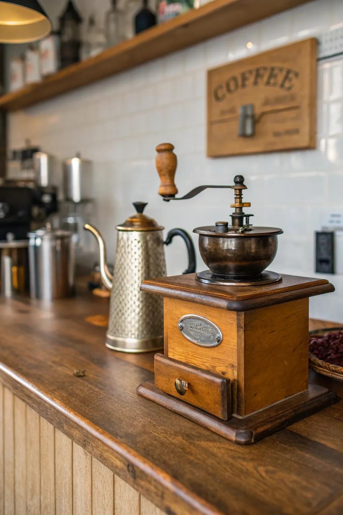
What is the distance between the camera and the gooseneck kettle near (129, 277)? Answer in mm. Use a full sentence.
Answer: The gooseneck kettle near (129, 277) sits 917 mm from the camera.
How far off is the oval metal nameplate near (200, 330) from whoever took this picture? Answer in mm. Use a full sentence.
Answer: The oval metal nameplate near (200, 330) is at a depth of 738 mm.
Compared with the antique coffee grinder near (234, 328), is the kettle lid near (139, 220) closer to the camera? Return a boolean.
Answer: false
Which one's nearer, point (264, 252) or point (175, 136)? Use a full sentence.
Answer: Comparing point (264, 252) with point (175, 136), the nearer to the camera is point (264, 252).
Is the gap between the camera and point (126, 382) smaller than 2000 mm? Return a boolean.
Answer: true
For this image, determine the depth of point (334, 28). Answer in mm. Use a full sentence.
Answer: Seen from the camera, point (334, 28) lies at a depth of 1027 mm.
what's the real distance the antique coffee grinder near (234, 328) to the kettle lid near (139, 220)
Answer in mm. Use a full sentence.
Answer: Going straight from the antique coffee grinder near (234, 328) to the kettle lid near (139, 220) covers 263 mm.
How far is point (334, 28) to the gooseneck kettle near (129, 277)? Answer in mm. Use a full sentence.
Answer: Point (334, 28) and the gooseneck kettle near (129, 277) are 460 mm apart.
